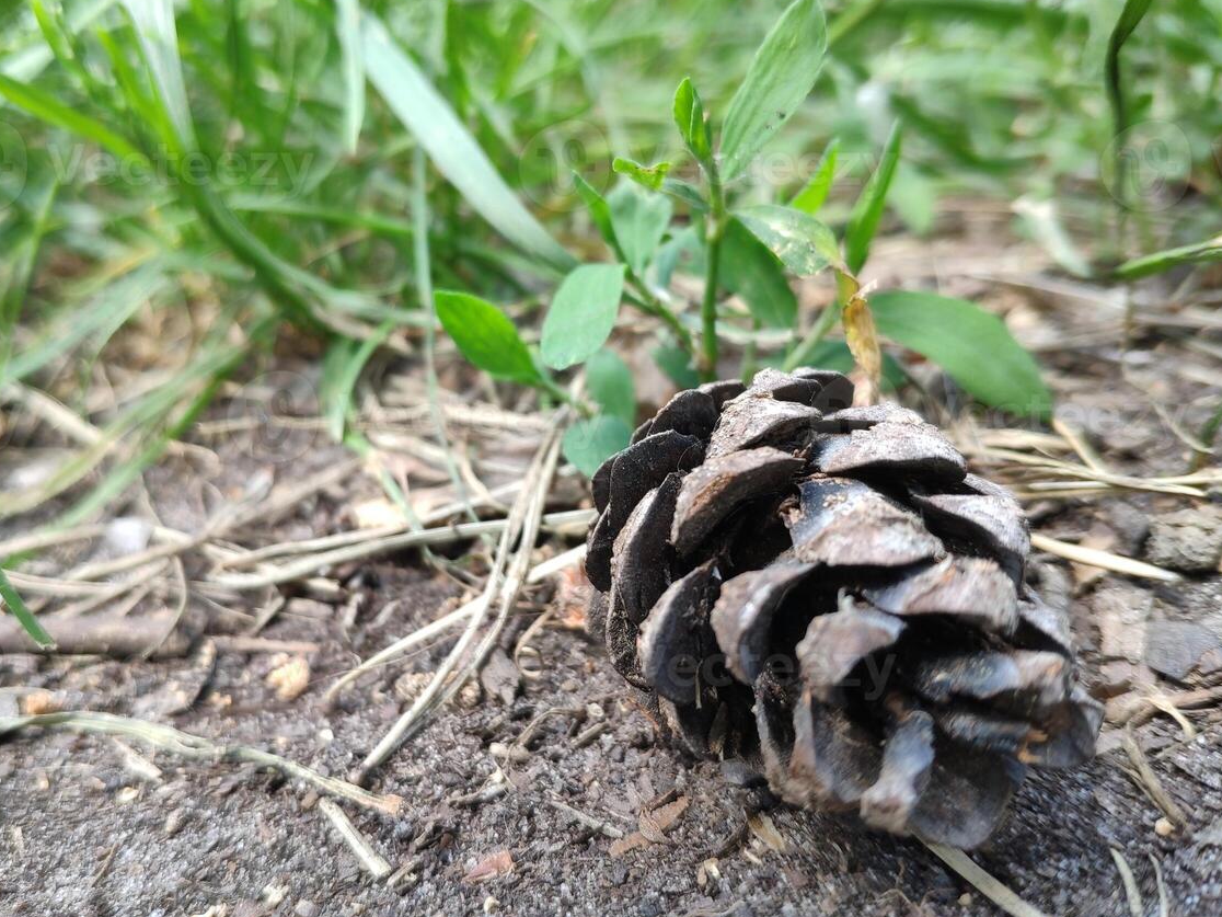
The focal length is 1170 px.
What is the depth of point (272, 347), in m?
0.175
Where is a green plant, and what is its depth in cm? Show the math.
Location: (742, 260)
Endpoints: (437, 298), (991, 316)
Apparent span = sqrt((991 - 437)**2 + (316 - 298)**2) = 554 px
True span ~ 6.0 cm
Distance from the camera = focal length * true span / apparent span = 1170 * 6.0 / 554 = 12.7 cm
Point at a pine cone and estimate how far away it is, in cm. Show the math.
Location: (833, 606)
Endpoints: (632, 443), (1065, 765)
Apparent span = sqrt((1065 - 632)**2 + (765 - 443)**2) = 540 px
True span ~ 4.5 cm
Distance from the camera = focal length * true span / apparent span = 1170 * 4.5 / 540 = 9.8 cm
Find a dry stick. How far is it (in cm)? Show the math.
Location: (394, 545)
Endpoints: (208, 582), (592, 511)
Apparent span = sqrt((592 - 208)**2 + (582 - 511)**2) = 391 px
True span ~ 4.7 cm
Distance from the camera = focal length * true span / apparent span = 1170 * 4.7 / 391 = 14.1 cm
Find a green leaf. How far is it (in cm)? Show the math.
Location: (450, 144)
Endpoints: (361, 15), (556, 267)
Apparent span = sqrt((556 - 361)**2 + (267 - 15)**2) = 319 px
True span ~ 4.1 cm
Distance from the camera = focal length * true span / apparent span = 1170 * 4.1 / 319 = 15.0 cm
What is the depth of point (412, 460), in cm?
15.3
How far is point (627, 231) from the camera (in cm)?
13.1
